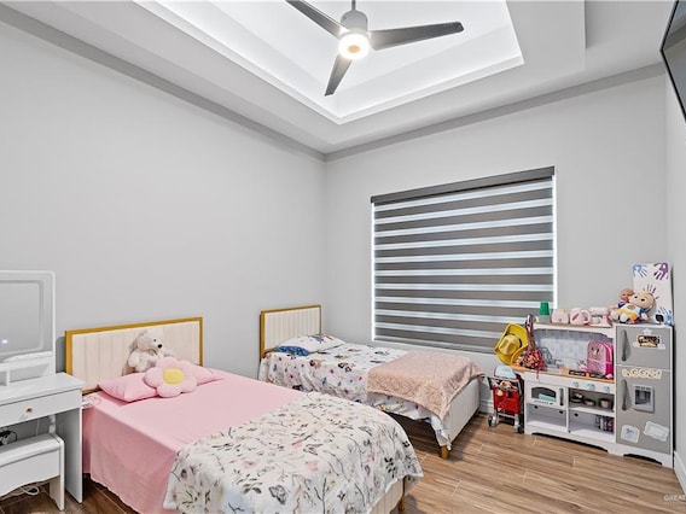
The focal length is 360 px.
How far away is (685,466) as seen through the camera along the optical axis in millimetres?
2311

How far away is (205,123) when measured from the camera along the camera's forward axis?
3.50 m

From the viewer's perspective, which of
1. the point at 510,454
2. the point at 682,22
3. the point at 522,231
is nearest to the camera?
the point at 682,22

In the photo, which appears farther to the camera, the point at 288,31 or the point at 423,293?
the point at 423,293

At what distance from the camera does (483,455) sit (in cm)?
278

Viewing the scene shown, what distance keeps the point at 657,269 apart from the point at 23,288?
14.7 feet

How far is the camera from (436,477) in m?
2.52

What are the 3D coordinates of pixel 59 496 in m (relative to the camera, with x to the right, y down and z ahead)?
(-1.66, 1.41, 2.15)

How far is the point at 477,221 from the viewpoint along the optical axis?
3755 mm

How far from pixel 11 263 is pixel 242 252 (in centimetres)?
181

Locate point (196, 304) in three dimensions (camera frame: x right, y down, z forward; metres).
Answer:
(-1.35, 0.44, 3.37)

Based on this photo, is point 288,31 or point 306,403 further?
point 288,31

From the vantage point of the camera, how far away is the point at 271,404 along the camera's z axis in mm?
2360

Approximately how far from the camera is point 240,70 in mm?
3064

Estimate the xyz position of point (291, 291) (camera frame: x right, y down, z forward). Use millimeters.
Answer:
(-618, 416, 4389)

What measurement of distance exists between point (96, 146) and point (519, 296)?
383cm

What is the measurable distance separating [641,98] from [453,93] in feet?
4.96

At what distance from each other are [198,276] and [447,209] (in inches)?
104

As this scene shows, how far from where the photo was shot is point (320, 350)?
154 inches

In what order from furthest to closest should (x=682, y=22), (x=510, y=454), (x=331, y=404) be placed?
(x=510, y=454)
(x=331, y=404)
(x=682, y=22)

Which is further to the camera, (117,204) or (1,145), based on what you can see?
(117,204)

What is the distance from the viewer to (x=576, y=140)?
3.25 metres

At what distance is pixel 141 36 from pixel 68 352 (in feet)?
7.43
